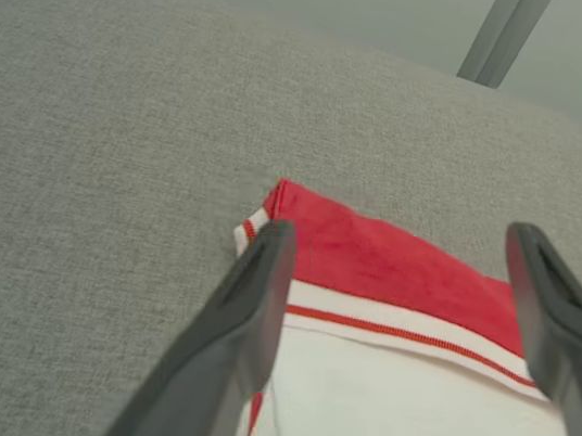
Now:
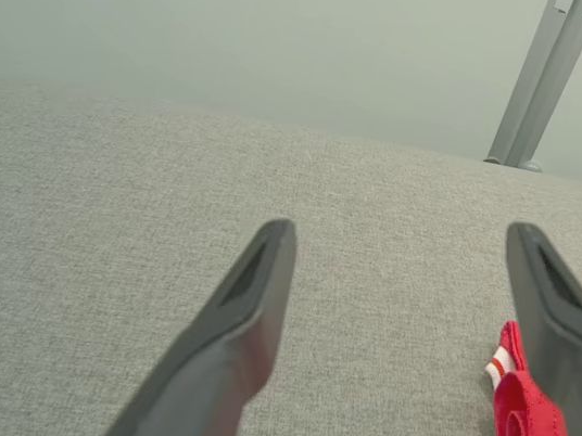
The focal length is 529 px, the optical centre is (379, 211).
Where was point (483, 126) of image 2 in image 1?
[461, 37]
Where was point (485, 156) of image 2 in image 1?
[458, 69]
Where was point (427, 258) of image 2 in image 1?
[387, 159]
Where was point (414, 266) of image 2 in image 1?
[372, 165]
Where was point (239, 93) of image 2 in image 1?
out of view
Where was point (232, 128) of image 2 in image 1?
[185, 0]
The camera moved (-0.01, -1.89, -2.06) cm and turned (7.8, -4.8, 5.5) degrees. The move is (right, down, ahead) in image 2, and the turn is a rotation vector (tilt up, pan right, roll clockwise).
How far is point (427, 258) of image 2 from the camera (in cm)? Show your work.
In image 1: (387, 159)
Lens distortion: small
With the camera's turn undone = (387, 159) rotated by (-7.8, 4.8, -5.5) degrees = (430, 228)
Shift in y = 228 − 258 = -30 px
Pixels from centre = 228 − 211 = 17 px
Depth = (focal length × move down − pixels from centre × move ahead) ÷ shift = (529 × (-1.89) − 17 × (-2.06)) ÷ (-30) = (-999.81 − (-35.02)) ÷ (-30) = -964.79 ÷ (-30) = 32.2 cm
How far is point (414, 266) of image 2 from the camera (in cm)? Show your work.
In image 1: (372, 165)
Lens distortion: small
With the camera's turn undone = (372, 165) rotated by (-7.8, 4.8, -5.5) degrees = (415, 236)
Shift in y = 236 − 266 = -30 px
Pixels from centre = 236 − 211 = 25 px
Depth = (focal length × move down − pixels from centre × move ahead) ÷ shift = (529 × (-1.89) − 25 × (-2.06)) ÷ (-30) = (-999.81 − (-51.5)) ÷ (-30) = -948.31 ÷ (-30) = 31.6 cm
